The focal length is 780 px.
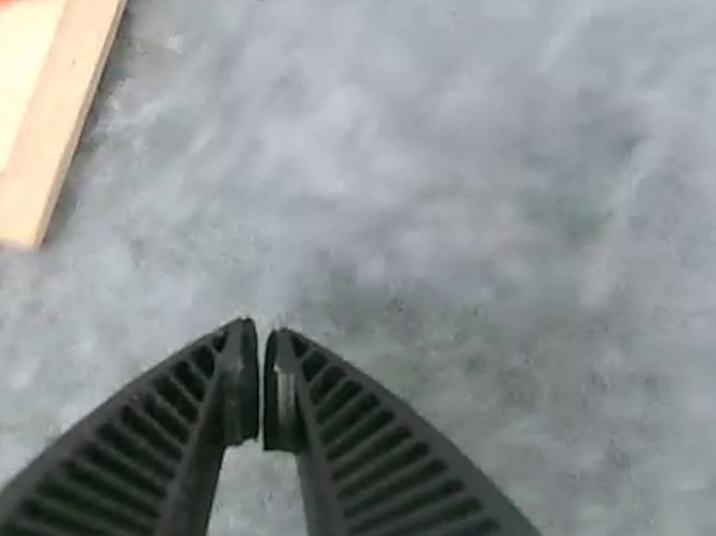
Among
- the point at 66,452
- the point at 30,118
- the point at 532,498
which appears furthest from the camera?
the point at 532,498

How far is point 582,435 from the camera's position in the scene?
0.186 meters

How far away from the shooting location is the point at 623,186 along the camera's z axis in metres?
0.197

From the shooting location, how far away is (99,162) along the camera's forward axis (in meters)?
0.168

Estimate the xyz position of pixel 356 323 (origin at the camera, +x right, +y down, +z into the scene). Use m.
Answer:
(0.000, 0.012, 0.177)

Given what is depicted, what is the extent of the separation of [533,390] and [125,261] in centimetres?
9.6

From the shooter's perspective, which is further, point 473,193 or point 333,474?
point 473,193

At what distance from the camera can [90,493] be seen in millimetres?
89

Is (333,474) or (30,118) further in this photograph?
(30,118)

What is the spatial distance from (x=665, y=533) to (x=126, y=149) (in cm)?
14.9

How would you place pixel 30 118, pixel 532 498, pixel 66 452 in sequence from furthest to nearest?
pixel 532 498 > pixel 30 118 > pixel 66 452

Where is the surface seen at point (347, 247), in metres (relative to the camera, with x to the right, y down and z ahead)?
(-0.002, -0.005, 0.179)

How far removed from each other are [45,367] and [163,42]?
0.252 feet

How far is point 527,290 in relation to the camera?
0.615 feet

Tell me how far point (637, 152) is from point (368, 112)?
0.068m

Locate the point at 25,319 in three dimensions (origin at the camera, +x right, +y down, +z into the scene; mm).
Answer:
(-70, 11, 160)

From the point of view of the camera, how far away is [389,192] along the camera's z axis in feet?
0.599

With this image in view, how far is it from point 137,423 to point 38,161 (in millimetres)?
78

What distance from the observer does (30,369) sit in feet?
0.523

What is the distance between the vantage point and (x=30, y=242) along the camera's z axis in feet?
0.508

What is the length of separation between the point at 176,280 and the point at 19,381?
0.038 m

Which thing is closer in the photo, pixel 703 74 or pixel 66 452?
pixel 66 452

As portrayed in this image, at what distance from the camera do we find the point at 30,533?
0.272ft
